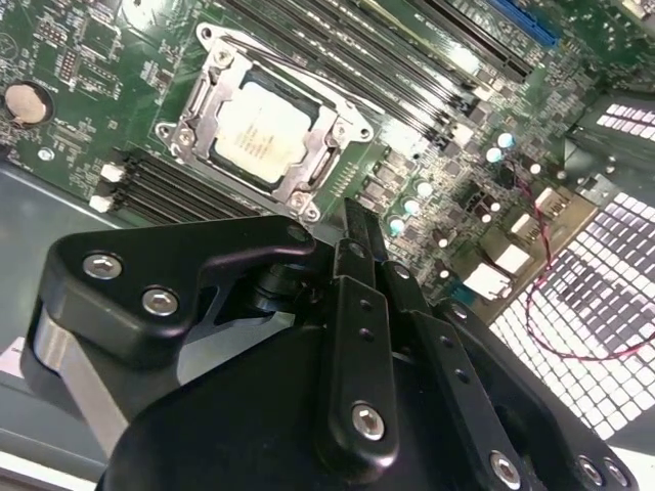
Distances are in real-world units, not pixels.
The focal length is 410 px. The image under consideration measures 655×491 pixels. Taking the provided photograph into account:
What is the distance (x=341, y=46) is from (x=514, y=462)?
0.194 m

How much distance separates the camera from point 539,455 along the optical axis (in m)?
0.084

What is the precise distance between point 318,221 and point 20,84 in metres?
0.173

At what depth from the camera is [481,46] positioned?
201mm

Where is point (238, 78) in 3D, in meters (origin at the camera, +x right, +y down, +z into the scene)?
(-0.044, -0.084, 0.205)

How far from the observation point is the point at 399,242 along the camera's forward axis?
255mm

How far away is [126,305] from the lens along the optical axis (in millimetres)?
66

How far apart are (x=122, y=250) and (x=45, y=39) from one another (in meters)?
0.194

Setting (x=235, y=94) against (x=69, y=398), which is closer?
(x=69, y=398)

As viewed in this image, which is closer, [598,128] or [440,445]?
[440,445]

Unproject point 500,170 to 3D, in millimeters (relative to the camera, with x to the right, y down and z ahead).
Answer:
(101, -42, 233)

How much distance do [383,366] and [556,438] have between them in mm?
41

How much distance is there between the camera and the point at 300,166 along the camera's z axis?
225 millimetres

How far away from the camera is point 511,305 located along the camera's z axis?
231 millimetres

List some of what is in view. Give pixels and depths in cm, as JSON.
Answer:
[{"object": "cpu", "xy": [261, 128], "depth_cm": 21.5}]

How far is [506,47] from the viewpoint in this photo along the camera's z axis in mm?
200

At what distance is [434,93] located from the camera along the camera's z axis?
8.38 inches

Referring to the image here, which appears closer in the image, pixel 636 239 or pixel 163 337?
pixel 163 337
